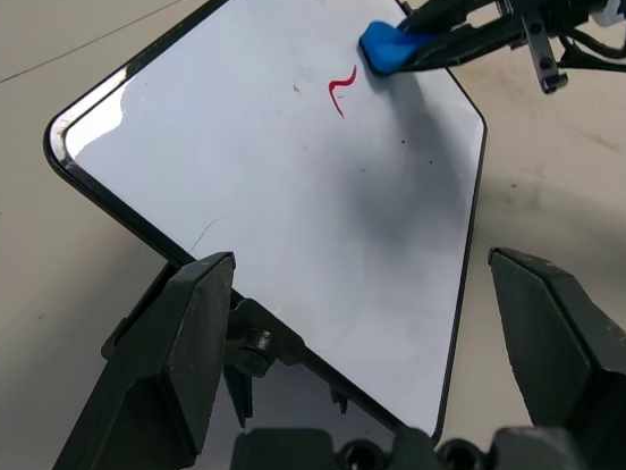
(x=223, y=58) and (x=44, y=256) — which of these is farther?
(x=44, y=256)

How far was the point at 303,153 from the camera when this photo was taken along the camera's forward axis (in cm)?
20.5

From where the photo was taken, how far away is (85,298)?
0.23 m

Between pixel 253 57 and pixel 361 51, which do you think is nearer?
pixel 253 57

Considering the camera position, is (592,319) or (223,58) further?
(223,58)

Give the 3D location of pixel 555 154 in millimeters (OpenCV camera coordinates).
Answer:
(196, -65, 358)

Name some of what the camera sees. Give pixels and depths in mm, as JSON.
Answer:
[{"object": "eraser", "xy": [388, 48], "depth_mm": 270}]

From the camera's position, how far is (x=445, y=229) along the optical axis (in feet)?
0.89

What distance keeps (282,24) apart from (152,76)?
0.09 m

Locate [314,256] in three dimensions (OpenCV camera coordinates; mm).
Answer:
(1, 9, 188)

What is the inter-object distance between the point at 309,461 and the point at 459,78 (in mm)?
440

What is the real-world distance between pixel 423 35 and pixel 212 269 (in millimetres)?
230

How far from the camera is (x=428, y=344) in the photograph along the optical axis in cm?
21.9

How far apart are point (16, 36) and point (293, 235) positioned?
400mm

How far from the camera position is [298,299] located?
0.17 metres

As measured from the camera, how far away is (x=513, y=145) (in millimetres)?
363

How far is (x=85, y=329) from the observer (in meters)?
0.22

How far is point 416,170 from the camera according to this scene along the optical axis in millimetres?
270
